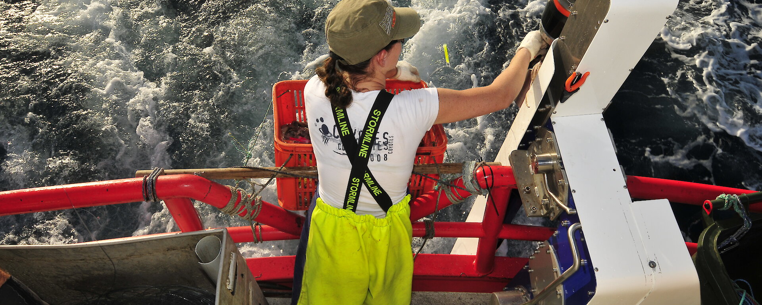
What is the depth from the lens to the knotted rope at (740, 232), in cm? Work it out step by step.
Edge pixels: (725, 193), (727, 251)
Actual span parallel to the image plane ≈ 27.7 cm
Apparent span = √((727 - 725)² + (251 - 193)²) = 58 px
Focal length ≈ 470 px
Distance = focal length × actual span / apparent span = 470 × 27.7 / 58 = 224.5 cm
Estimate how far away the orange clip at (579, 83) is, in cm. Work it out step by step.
Edge pixels: (587, 71), (569, 92)
Actual span parallel to the image plane ≈ 11.8 cm
Apparent span = √((587 - 569)² + (92 - 71)²) = 28 px
Distance = focal length × actual span / apparent span = 470 × 11.8 / 28 = 198.1 cm
